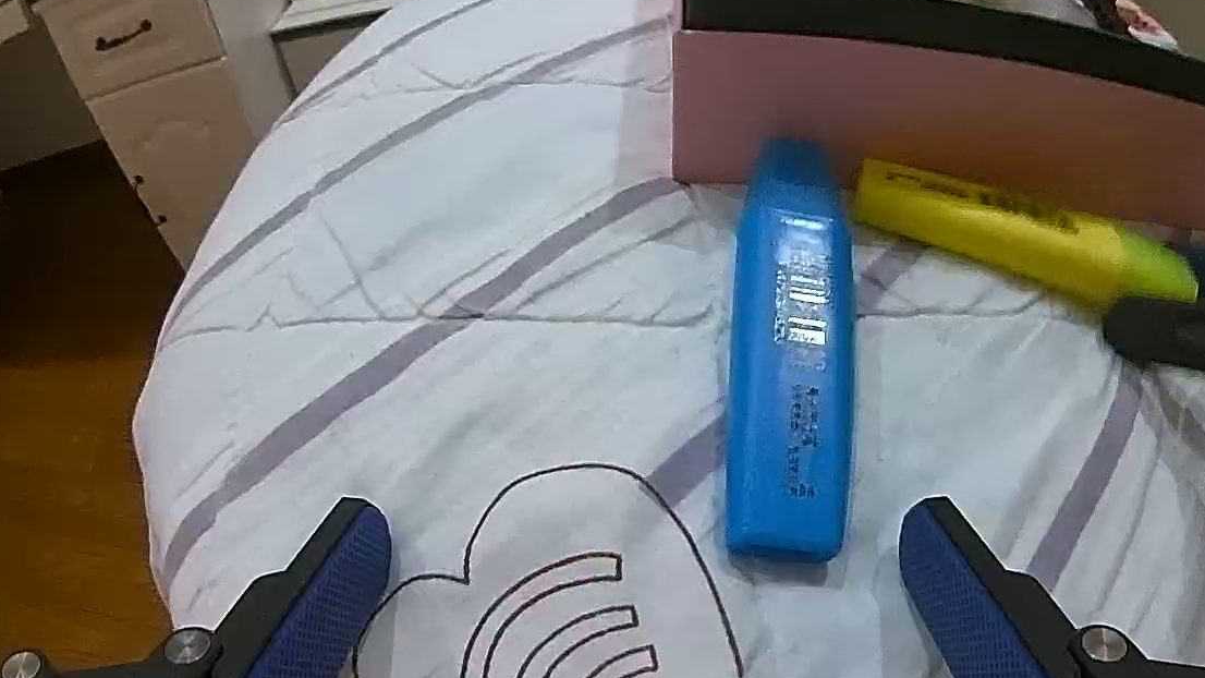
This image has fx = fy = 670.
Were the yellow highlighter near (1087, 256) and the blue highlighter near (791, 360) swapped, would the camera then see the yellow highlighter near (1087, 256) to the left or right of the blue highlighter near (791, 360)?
Left.

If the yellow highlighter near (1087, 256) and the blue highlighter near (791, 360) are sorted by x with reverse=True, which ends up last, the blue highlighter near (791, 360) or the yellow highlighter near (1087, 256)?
The blue highlighter.

